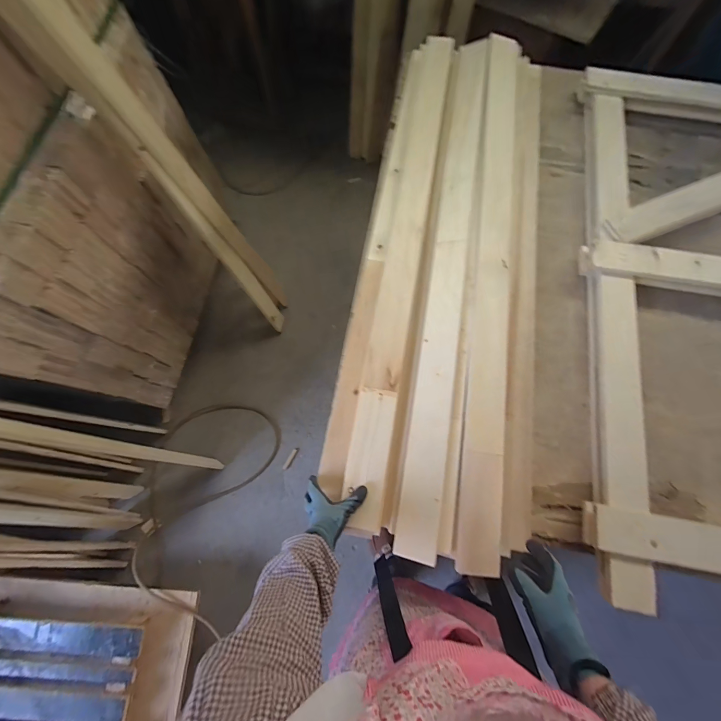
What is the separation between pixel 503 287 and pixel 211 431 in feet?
3.733

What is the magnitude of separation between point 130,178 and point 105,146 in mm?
84

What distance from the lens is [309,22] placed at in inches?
56.20

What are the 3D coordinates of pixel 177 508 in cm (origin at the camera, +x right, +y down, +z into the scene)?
(-67.1, 54.2, 117.0)

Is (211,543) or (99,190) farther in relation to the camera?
(211,543)

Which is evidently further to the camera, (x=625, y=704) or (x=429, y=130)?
(x=429, y=130)

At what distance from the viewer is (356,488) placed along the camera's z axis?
1.863 feet

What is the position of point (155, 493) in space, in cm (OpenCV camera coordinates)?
(-76.4, 49.6, 118.7)

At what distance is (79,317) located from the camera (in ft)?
2.663

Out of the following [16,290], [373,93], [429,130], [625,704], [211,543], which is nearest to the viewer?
[625,704]

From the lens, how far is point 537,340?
2.252ft

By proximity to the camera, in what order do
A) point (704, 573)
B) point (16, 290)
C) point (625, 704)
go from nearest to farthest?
point (625, 704) → point (704, 573) → point (16, 290)

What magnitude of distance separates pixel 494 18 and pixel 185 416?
1.816 metres

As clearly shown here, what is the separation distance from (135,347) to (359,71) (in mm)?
1397

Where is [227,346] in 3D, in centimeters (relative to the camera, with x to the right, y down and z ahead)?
(-56.3, -6.1, 134.6)

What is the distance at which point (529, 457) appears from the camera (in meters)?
0.616

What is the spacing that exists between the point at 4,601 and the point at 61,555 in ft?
0.552

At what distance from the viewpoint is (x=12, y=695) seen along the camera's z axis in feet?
2.803

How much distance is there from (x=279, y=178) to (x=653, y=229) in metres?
1.453

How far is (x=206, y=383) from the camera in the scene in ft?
4.236

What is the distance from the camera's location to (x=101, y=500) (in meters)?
1.080

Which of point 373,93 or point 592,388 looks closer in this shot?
point 592,388

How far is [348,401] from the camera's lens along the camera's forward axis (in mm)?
665
